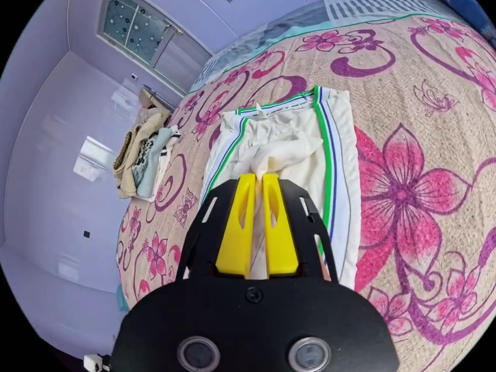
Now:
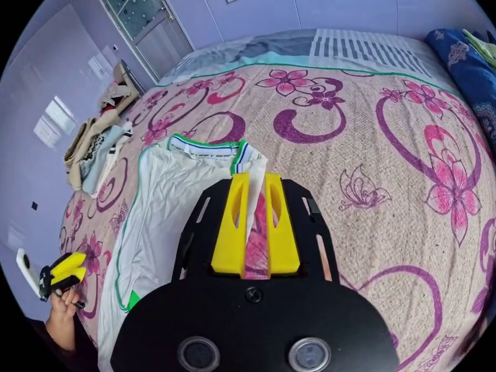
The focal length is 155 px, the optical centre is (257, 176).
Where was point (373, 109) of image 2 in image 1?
[409, 42]
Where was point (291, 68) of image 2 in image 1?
[321, 31]
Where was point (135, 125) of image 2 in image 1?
[180, 127]
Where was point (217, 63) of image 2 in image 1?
[243, 54]
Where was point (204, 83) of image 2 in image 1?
[239, 70]
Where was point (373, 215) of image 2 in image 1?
[453, 115]
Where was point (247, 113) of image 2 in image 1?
[301, 71]
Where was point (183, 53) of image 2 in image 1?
[203, 61]
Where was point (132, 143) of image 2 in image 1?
[183, 140]
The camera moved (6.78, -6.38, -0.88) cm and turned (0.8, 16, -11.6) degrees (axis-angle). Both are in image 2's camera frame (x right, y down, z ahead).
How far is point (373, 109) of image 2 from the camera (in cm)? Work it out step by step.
Match in image 1: (409, 42)
Lens distortion: too large to triangulate
Estimated depth ~ 20.7 cm
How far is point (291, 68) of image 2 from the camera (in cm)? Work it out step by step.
Match in image 1: (321, 31)
Lens distortion: too large to triangulate
Estimated depth ~ 34.6 cm
